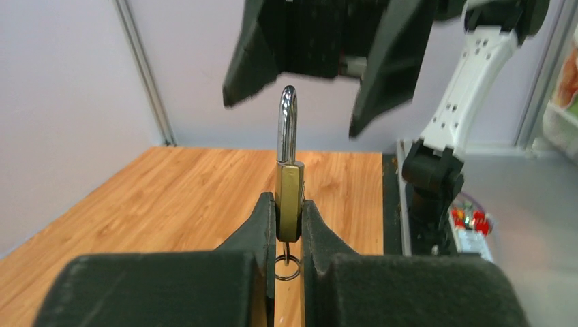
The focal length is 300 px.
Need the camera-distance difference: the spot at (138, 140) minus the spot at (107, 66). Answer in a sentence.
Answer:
The camera's distance to the spot at (138, 140) is greater than its distance to the spot at (107, 66) by 4.6 inches.
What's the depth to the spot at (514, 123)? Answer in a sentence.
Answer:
The camera sees the spot at (514, 123) at a depth of 27.9 inches.
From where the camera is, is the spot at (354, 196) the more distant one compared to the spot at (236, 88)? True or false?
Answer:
True
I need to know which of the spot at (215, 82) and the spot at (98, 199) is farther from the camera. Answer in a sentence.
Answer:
Comparing the spot at (215, 82) with the spot at (98, 199), the object at greater depth is the spot at (215, 82).
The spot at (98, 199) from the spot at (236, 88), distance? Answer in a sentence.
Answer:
Measured point to point, the spot at (98, 199) and the spot at (236, 88) are 28.2 inches apart.
